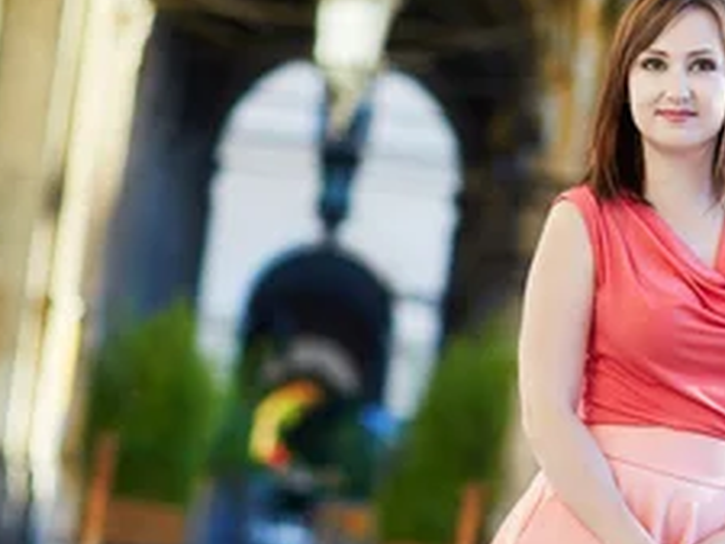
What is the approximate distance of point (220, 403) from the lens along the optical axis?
27.7m

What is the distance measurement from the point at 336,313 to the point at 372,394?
1.77 metres

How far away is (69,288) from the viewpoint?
89.1 ft

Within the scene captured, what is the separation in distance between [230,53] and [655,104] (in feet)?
141

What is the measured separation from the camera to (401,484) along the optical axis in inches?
1159

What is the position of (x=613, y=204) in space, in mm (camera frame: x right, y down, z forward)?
(331, -89, 4362)

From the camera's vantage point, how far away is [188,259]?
46.1 m

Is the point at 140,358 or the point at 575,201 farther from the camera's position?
the point at 140,358

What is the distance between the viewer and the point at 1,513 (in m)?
25.4

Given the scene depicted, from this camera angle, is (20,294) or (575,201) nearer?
(575,201)

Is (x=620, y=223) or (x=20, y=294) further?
(x=20, y=294)

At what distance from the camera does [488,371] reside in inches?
1112

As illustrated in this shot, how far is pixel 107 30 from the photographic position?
29.2 m

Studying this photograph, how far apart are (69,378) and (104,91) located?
276 centimetres

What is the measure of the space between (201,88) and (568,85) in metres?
14.0

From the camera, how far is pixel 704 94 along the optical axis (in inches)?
168

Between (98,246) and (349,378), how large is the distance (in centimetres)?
3399

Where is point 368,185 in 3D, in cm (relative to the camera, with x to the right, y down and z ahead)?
(11, -151, 5758)

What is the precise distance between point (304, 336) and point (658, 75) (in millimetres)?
60489

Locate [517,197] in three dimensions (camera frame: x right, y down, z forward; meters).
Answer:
(1.56, -0.75, 33.49)

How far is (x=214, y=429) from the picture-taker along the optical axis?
2793 centimetres
